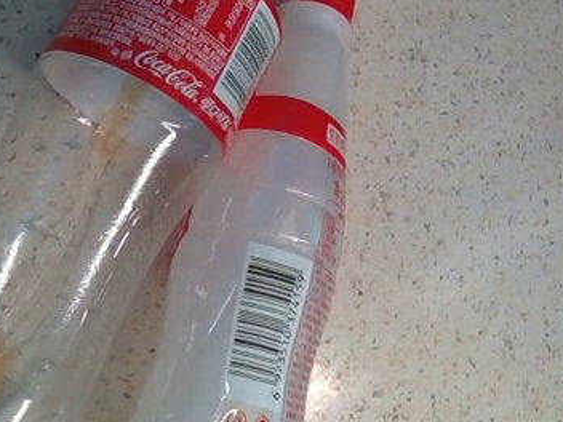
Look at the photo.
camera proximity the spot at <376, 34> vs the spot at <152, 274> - The spot at <152, 274>
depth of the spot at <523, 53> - 32.8 cm
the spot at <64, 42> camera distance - 16.8 cm
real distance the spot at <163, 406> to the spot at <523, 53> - 25.8 cm
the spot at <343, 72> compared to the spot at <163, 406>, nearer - The spot at <163, 406>
